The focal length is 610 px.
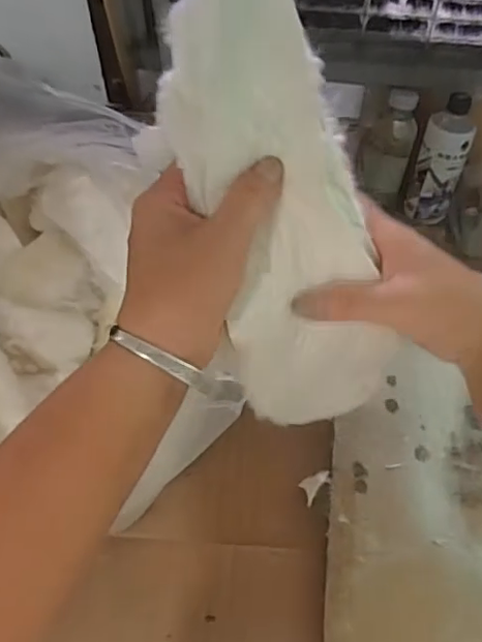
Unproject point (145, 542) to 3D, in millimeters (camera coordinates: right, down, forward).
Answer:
(-103, 241, 656)

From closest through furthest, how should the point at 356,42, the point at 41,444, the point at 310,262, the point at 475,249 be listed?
the point at 41,444
the point at 310,262
the point at 356,42
the point at 475,249

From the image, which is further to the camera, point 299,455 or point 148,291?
point 299,455

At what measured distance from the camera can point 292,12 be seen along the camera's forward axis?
311 mm

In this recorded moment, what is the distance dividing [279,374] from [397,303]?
89 millimetres

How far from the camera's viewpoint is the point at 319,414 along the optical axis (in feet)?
1.34

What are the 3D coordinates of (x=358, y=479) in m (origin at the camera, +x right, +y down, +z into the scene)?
(0.131, 0.177, 0.659)

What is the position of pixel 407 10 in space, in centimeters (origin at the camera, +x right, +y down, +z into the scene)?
(20.5, -38.0, 75.3)

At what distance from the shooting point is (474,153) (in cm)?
87.1

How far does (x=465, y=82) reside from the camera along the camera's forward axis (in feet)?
2.63

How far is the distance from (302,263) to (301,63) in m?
0.10

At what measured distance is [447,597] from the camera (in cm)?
60.3

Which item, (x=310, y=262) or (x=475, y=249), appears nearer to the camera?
(x=310, y=262)

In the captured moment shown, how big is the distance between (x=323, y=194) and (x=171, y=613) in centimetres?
49.0

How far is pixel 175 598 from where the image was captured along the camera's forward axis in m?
0.63

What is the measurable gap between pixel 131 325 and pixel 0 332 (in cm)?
38.2

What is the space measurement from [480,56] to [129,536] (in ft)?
2.40

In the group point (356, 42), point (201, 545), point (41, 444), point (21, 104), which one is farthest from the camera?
point (356, 42)

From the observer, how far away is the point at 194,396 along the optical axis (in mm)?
530

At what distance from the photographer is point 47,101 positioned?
57.0 cm

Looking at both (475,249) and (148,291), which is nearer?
(148,291)

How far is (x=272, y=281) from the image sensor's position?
332 millimetres

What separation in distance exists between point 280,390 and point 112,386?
0.428 ft
